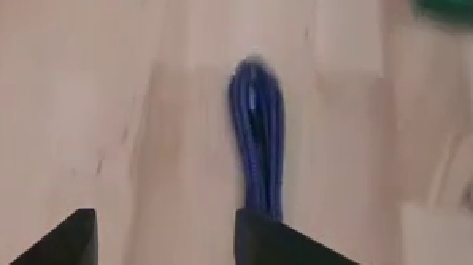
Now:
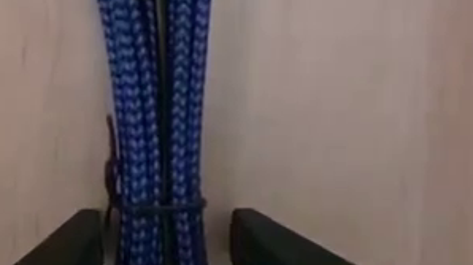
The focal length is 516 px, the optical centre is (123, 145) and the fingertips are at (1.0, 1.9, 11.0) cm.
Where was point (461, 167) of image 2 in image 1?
[389, 231]
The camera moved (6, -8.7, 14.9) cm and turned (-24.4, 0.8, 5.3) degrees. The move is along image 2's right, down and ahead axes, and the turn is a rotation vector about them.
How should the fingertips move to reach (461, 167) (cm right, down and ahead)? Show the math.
In image 1: (389, 231)
Lens distortion: small
Without the rotation = (389, 231) rotated by (24.4, -0.8, -5.3) degrees = (384, -18)
Parallax in y = -18 - 167 = -185 px
Pixels from centre = -18 - 145 = -163 px
Depth = (focal length * move down - pixels from centre * move ahead) / parallax = (516 * (-8.7) - (-163) * 14.9) / (-185) = (-4489.2 - (-2428.7)) / (-185) = -2060.5 / (-185) = 11.1 cm
Right of the camera = (x - centre x) * depth / focal length = (461 - 123) * 11.1 / 516 = 7.3 cm
Down from the camera = (y - centre y) * depth / focal length = (167 - 145) * 11.1 / 516 = 0.5 cm
From the fingertips = (right, down, depth) - fingertips = (7.3, 0.5, 11.1) - (1.0, 1.9, 11.0) = (6.3, -1.4, 0.1) cm
Between the fingers? no
